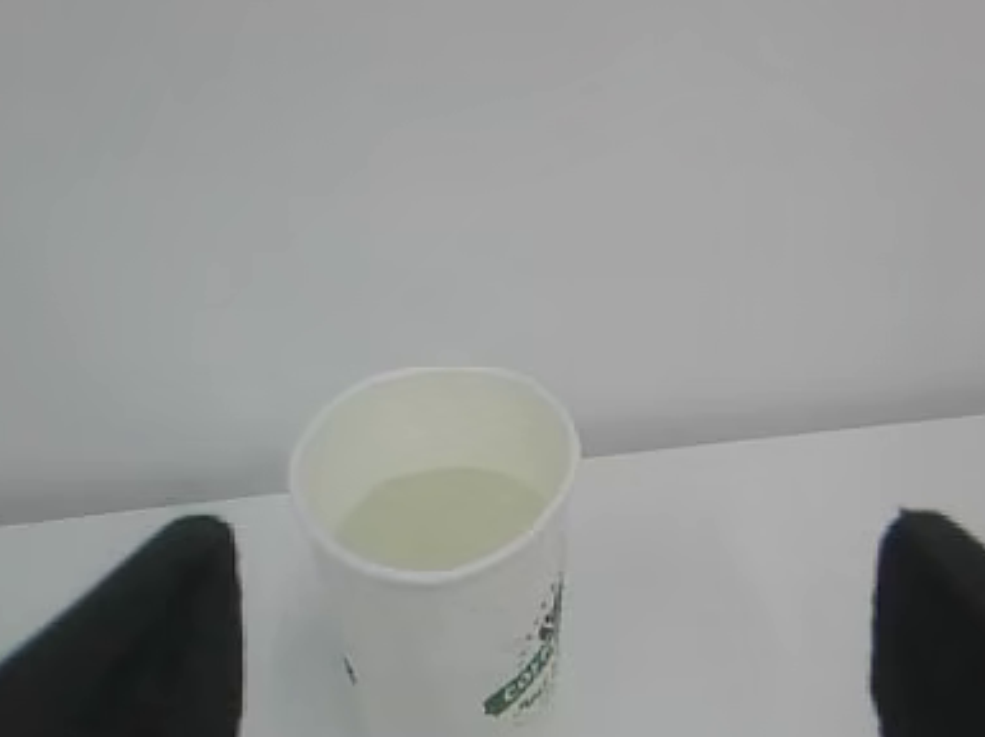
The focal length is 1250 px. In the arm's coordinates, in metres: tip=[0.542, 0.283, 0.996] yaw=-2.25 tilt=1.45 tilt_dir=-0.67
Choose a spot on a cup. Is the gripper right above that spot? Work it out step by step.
Cup: pixel (435, 585)
Going straight down, the gripper lands: below the picture
Gap right in the picture ≈ -0.027 m
Gap up in the picture ≈ 0.142 m
Picture right, in the arm's axes = (cos(yaw), sin(yaw)) = (cos(-2.25), sin(-2.25)) = (-0.628, -0.778)
Picture up, in the arm's axes = (-sin(yaw), cos(yaw)) = (0.778, -0.628)
Move = gap right × picture right + gap up × picture up = -0.027 × (-0.628, -0.778) + 0.142 × (0.778, -0.628) = (0.127, -0.068) m
Goal = tip + move = (0.542, 0.283) + (0.127, -0.068) = (0.669, 0.215) m
Distance to move = √(0.127² + (-0.068)²) = 0.144 m
Lined up (within 0.02 m)? 0.144 ≥ 0.02, so no
